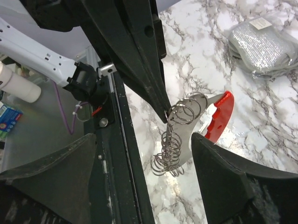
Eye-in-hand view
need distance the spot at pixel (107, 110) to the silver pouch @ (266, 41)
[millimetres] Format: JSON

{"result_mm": 440}

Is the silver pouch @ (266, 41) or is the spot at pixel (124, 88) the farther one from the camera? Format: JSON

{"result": "spot at pixel (124, 88)"}

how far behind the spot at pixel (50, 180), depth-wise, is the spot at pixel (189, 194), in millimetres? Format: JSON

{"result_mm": 300}

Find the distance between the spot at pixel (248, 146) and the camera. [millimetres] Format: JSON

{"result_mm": 372}

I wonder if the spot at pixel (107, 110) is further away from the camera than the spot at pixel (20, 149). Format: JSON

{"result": false}

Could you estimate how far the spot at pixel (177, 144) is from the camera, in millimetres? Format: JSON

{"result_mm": 172}

